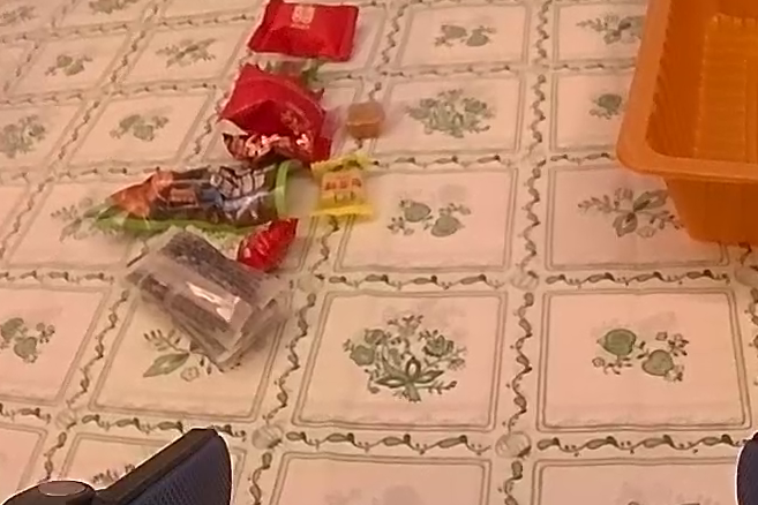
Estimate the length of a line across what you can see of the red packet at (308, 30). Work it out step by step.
Real size ~ 6.6 cm
Edges: (257, 24), (356, 36)
Apparent size = sqrt((356 - 257)**2 + (36 - 24)**2) = 100 px
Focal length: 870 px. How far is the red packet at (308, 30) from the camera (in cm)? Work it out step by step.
Depth = focal length * real size / apparent size = 870 * 6.6 / 100 = 57.4 cm
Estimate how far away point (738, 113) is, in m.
0.466
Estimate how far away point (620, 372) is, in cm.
34.9
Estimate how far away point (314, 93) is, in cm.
51.5
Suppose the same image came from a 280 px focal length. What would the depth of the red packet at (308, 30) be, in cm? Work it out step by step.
Depth = focal length * real size / apparent size = 280 * 6.6 / 100 = 18.5 cm
